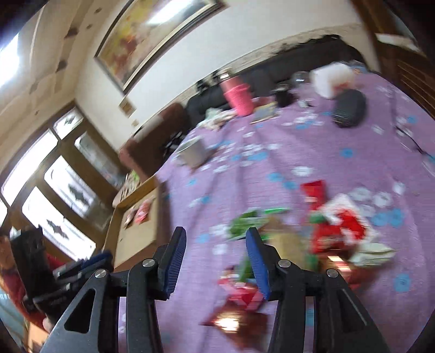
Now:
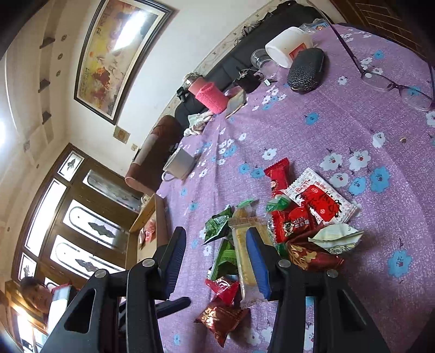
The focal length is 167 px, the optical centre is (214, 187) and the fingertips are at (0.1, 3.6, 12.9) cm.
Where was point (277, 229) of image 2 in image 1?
[315, 241]
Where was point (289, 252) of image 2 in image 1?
[321, 265]
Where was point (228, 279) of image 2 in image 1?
[247, 283]
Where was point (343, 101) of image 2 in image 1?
[376, 147]
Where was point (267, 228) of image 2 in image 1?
[301, 239]
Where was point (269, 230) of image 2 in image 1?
[303, 241]
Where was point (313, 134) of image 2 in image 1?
[347, 166]
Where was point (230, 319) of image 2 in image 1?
[246, 324]
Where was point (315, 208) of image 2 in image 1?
[346, 229]
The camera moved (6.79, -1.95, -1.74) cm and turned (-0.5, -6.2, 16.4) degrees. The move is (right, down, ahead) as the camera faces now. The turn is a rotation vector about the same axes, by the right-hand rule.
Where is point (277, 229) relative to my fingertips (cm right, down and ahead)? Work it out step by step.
In image 1: (315, 241)
Lens distortion: too large to triangulate
Estimated depth ≈ 14.4 cm
Right of the camera ≈ 5.8 cm
Down from the camera ≈ 4.0 cm
Offset = (right, down, depth) - fingertips = (5.8, 4.0, 14.4) - (0.1, 3.6, 12.9) = (5.7, 0.4, 1.5) cm
Would closing now pinch that exact spot? no
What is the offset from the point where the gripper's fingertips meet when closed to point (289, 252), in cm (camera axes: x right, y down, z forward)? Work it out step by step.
In image 1: (321, 265)
Lens distortion: too large to triangulate
Estimated depth ≈ 12.2 cm
Right of the camera ≈ 6.2 cm
Down from the camera ≈ 5.5 cm
Offset = (right, down, depth) - fingertips = (6.2, 5.5, 12.2) - (0.1, 3.6, 12.9) = (6.1, 1.9, -0.7) cm
Would closing now pinch that exact spot? no
